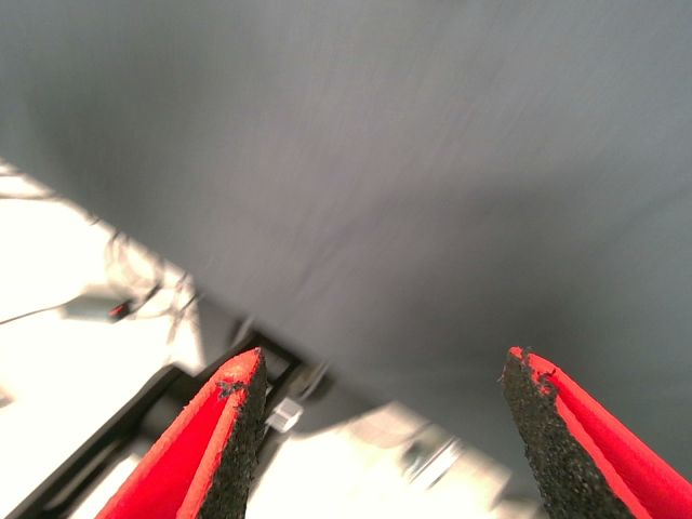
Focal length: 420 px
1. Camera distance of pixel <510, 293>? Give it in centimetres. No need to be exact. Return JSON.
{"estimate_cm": 20}
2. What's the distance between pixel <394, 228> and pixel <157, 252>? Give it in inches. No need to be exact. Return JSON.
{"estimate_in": 6}
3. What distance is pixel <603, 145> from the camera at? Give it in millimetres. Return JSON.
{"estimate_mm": 170}
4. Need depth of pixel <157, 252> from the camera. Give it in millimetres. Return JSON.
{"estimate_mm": 246}
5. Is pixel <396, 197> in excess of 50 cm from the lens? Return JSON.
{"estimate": false}
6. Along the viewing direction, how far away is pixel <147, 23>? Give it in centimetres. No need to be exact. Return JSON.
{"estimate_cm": 20}
